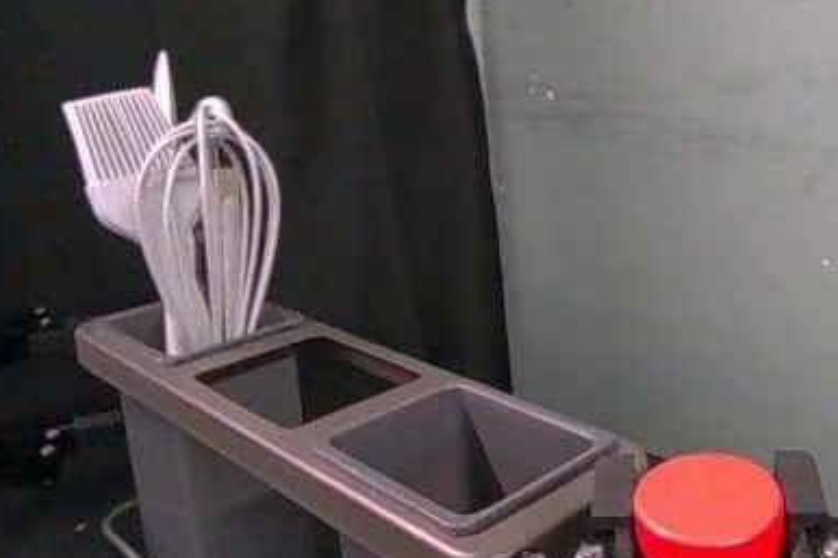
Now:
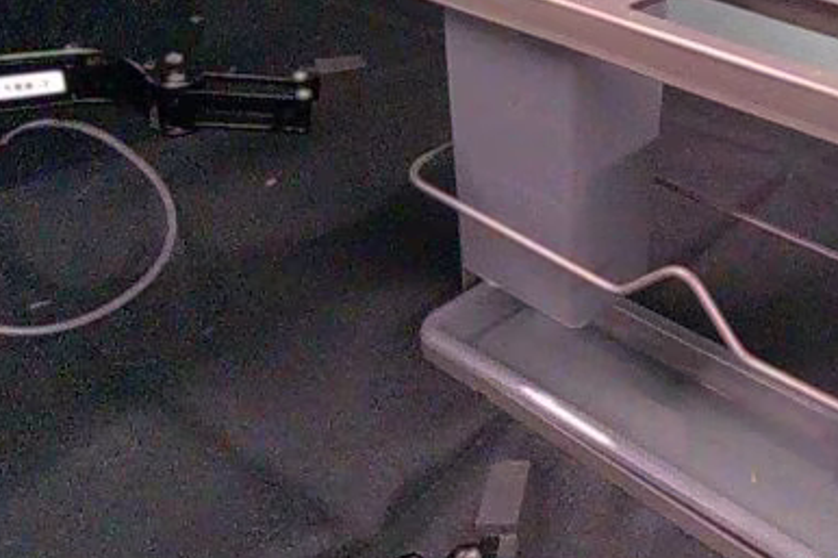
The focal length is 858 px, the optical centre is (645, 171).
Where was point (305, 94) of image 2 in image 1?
[47, 450]
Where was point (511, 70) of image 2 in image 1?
[154, 427]
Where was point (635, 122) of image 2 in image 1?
hidden
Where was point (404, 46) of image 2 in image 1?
hidden
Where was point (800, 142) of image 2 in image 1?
hidden
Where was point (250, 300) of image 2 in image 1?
out of view
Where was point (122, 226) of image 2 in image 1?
out of view
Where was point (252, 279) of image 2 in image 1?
out of view
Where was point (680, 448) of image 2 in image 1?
out of view
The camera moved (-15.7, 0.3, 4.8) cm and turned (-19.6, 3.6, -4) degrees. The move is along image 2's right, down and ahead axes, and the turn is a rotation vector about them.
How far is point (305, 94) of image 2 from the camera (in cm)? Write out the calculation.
In image 1: (47, 450)
Lens distortion: small
Corrected for the turn = (47, 450) rotated by (19.6, -3.6, 4) degrees = (-17, 109)
Parallax in x = -17 - 305 = -322 px
Pixels from centre = -17 - 645 = -662 px
Depth = (focal length * move right - pixels from centre * move ahead) / parallax = (858 * (-15.7) - (-662) * 4.8) / (-322) = (-13470.6 - (-3177.6)) / (-322) = -10293 / (-322) = 32.0 cm
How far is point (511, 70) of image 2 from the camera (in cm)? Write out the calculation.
In image 1: (154, 427)
Lens distortion: small
Corrected for the turn = (154, 427) rotated by (19.6, -3.6, 4) degrees = (92, 94)
Parallax in x = 92 - 511 = -419 px
Pixels from centre = 92 - 645 = -553 px
Depth = (focal length * move right - pixels from centre * move ahead) / parallax = (858 * (-15.7) - (-553) * 4.8) / (-419) = (-13470.6 - (-2654.4)) / (-419) = -10816.2 / (-419) = 25.8 cm
